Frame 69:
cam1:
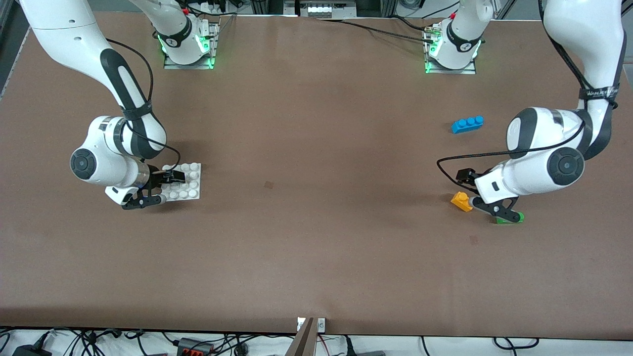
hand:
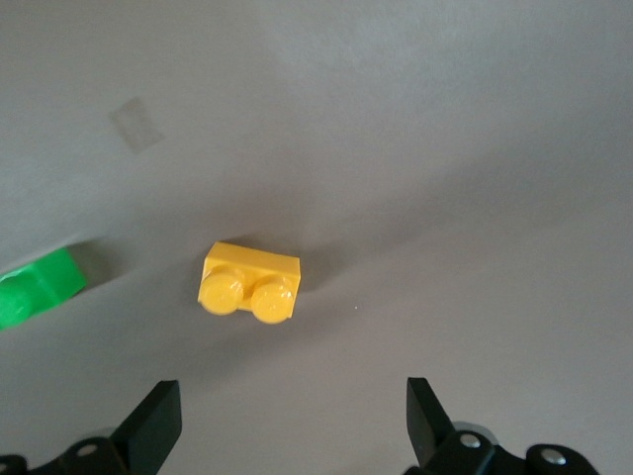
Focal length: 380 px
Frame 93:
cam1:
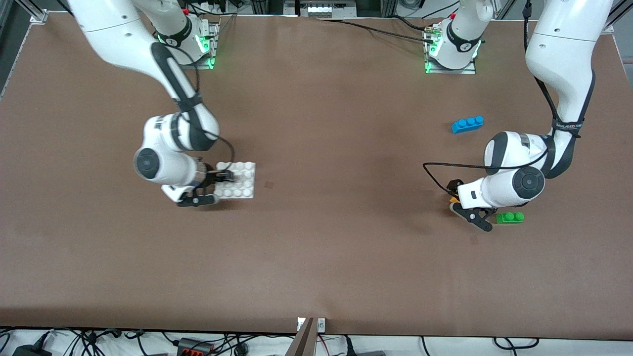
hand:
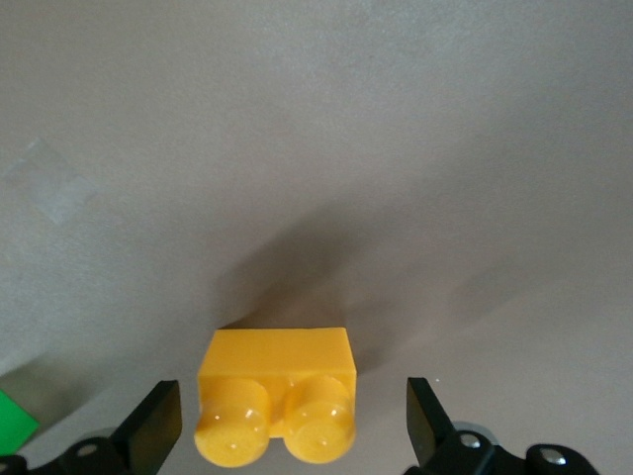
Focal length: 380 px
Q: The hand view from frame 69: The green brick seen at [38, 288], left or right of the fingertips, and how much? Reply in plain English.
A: About 161 mm to the left.
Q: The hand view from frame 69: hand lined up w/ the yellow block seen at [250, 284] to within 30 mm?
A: Nope.
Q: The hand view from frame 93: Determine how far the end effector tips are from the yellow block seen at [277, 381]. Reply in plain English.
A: It measures 15 mm.
